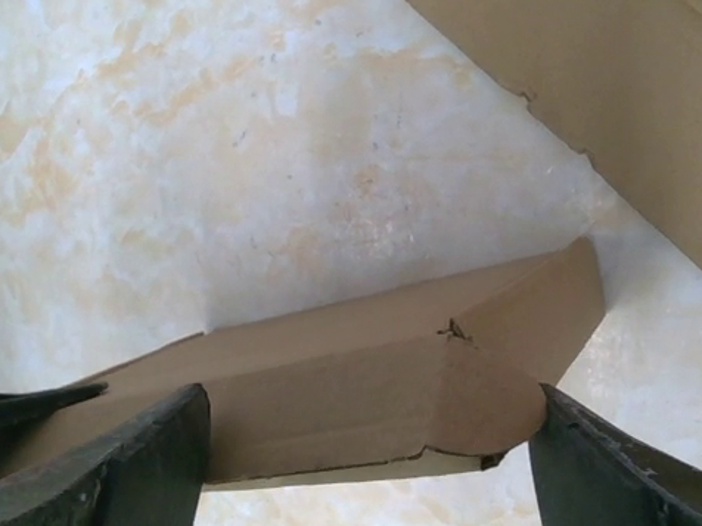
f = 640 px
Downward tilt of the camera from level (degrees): 58°
